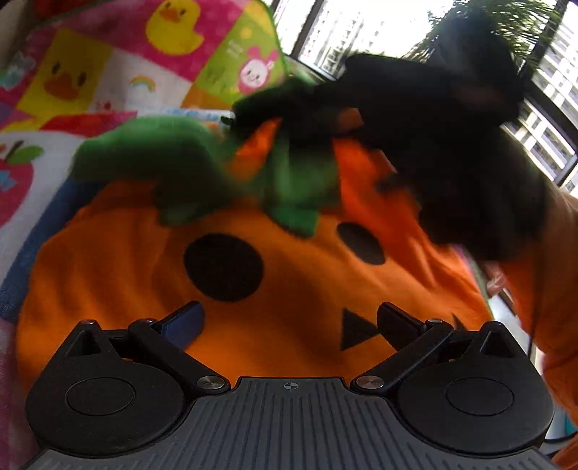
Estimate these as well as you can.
Prompt: Depth reading at point 291,249?
Response: 21.5 cm.

Prompt: How far is point 189,287 from where the picture was taken?
Response: 16.2 cm.

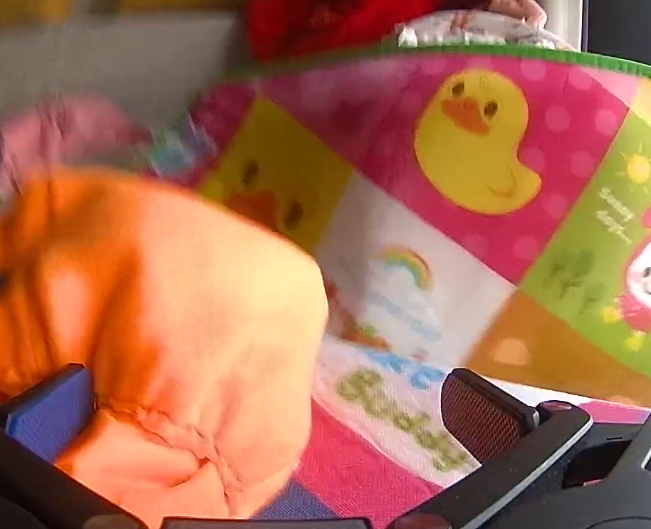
Prompt: Depth reading at point 406,31?
Response: 60.9 cm.

Prompt: How far is point 122,58 from where the picture was taken?
Response: 111.0 cm.

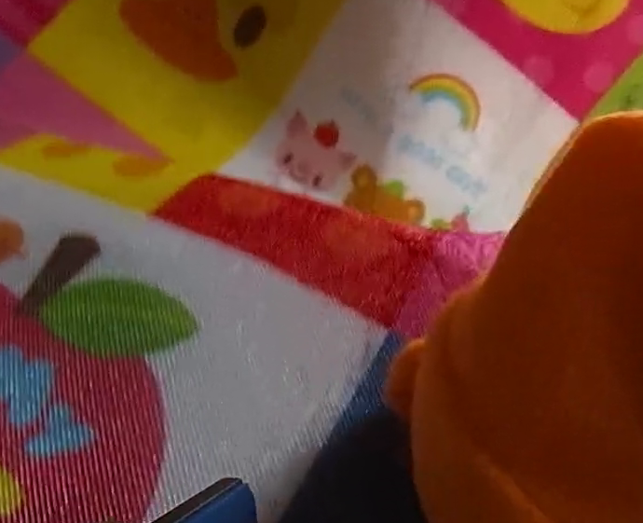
Prompt: Depth reading at point 167,32?
Response: 48.2 cm.

Prompt: How far is point 58,208 from where the picture was taken?
Response: 24.2 cm.

